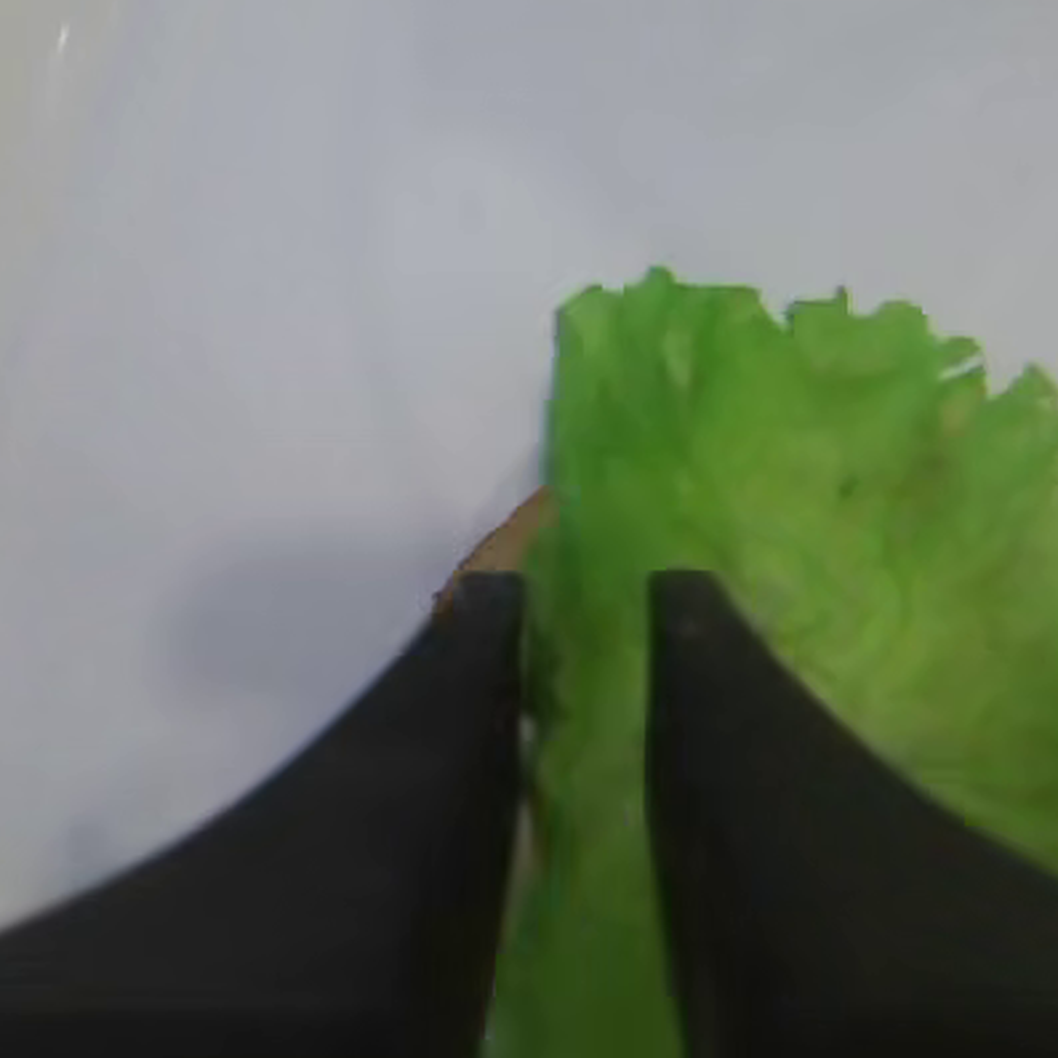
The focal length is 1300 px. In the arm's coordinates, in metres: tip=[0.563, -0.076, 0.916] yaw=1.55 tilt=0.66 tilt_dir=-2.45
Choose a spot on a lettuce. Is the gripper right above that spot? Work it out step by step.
Lettuce: at (902, 576)
Going straight down, the gripper lands at: (819, 624)
Offset right in the picture ~ 0.018 m
Offset up in the picture ~ 0.008 m
Picture right, in the arm's axes = (cos(yaw), sin(yaw)) = (cos(1.55), sin(1.55)) = (0.021, 1.000)
Picture up, in the arm's axes = (-sin(yaw), cos(yaw)) = (-1.000, 0.021)
Move = offset right * picture right + offset up * picture up = 0.018 * (0.021, 1.000) + 0.008 * (-1.000, 0.021) = (-0.008, 0.018) m
Goal = tip + move = (0.563, -0.076) + (-0.008, 0.018) = (0.555, -0.058) m
Distance to move = sqrt((-0.008)**2 + 0.018**2) = 0.01970 m
Lined up (within 0.02 m)? 0.01970 < 0.02, so yes
